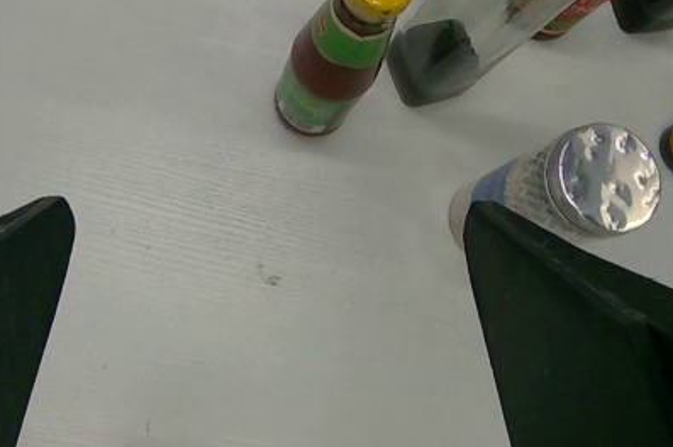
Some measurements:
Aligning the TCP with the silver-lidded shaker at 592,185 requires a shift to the right.
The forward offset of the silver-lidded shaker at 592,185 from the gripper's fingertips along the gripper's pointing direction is 4.1 inches.
